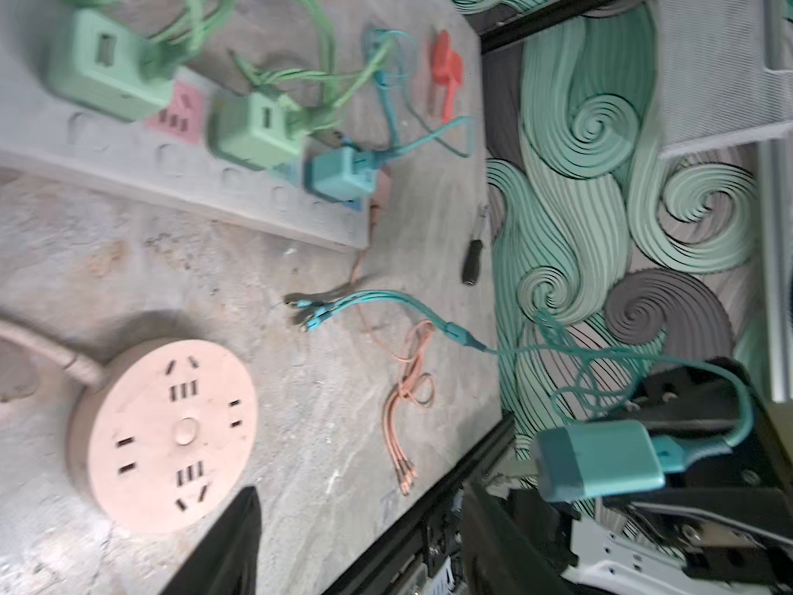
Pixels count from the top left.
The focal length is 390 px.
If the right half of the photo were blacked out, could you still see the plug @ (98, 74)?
Yes
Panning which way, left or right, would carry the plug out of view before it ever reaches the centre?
Right
